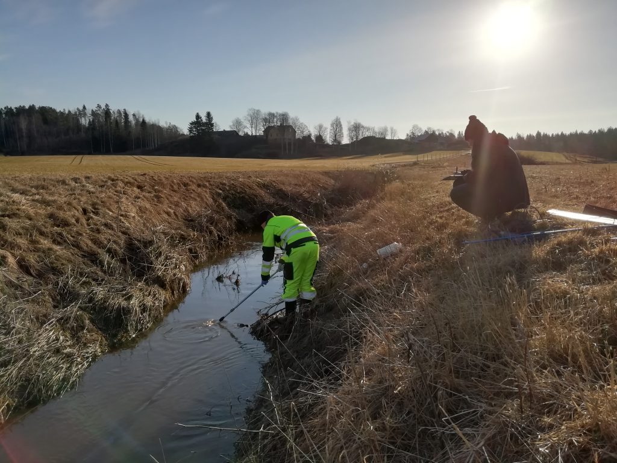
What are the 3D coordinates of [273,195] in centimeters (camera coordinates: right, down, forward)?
(-165, -171, 1886)

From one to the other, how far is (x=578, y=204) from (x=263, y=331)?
24.2ft

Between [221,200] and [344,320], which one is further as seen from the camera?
[221,200]

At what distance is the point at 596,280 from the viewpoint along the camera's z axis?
396cm

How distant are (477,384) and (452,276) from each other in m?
2.39

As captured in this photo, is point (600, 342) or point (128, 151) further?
point (128, 151)

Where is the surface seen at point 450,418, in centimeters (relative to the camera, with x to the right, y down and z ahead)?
(94, 124, 262)

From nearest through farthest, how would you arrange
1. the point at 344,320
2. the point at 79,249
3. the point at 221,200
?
the point at 344,320 → the point at 79,249 → the point at 221,200

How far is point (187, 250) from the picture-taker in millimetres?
11375

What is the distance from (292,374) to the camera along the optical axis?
4.94 metres

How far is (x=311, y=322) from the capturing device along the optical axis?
568 cm

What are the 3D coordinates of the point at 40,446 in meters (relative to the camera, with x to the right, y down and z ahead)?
(-2.93, 2.35, 4.33)

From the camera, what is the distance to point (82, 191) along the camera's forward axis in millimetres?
10938

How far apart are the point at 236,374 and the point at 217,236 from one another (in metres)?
8.66

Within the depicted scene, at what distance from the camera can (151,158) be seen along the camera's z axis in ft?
142

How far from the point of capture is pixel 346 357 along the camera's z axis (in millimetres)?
4117

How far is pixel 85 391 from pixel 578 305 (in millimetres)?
5859

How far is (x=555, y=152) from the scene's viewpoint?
239 feet

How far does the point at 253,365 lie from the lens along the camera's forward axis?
5.95 meters

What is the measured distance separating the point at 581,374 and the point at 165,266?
8.25 meters

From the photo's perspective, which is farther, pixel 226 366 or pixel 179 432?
pixel 226 366

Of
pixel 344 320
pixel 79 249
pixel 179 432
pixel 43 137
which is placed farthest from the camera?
pixel 43 137

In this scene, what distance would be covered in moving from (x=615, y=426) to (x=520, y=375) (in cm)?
64
